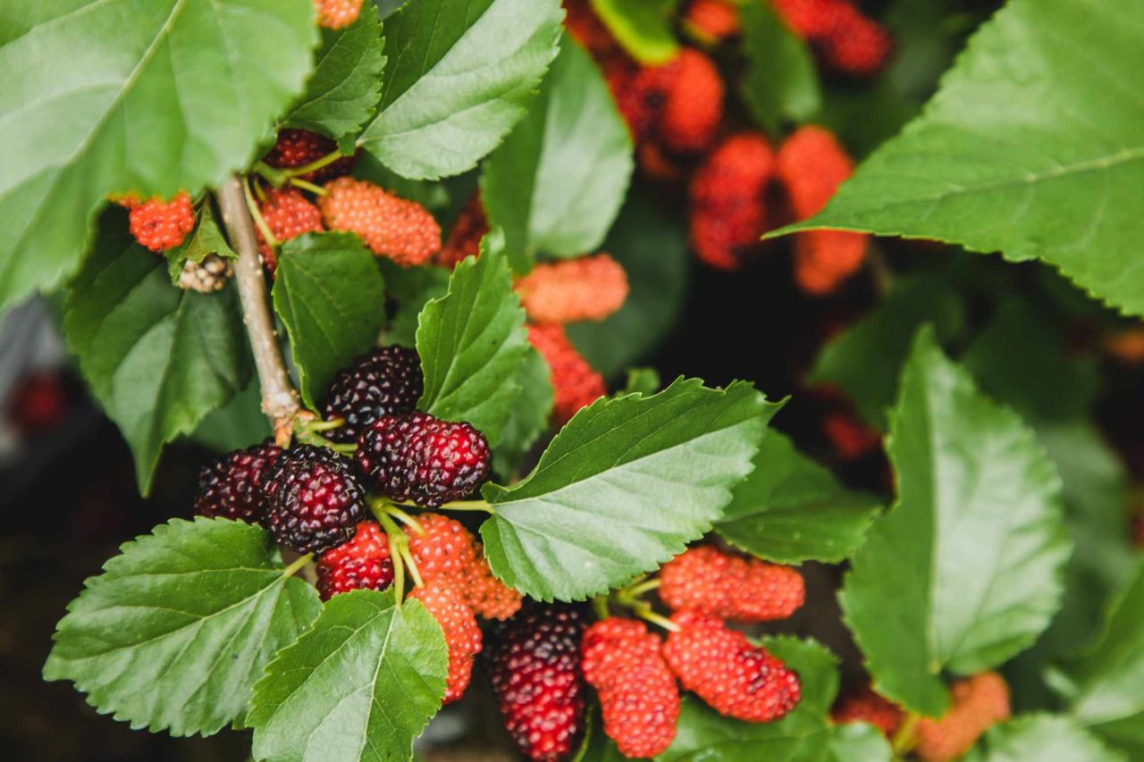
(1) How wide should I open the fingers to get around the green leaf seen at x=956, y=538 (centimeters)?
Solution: 3.3 cm
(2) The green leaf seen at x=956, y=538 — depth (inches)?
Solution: 9.8 in
